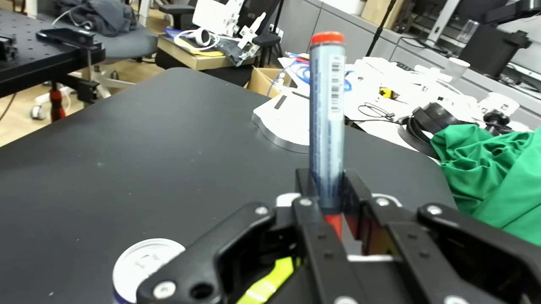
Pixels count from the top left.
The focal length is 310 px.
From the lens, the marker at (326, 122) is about 16.2 centimetres away.
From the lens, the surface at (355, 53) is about 244.6 centimetres away.
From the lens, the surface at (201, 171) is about 48.1 centimetres away.
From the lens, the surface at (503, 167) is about 64.3 centimetres away.
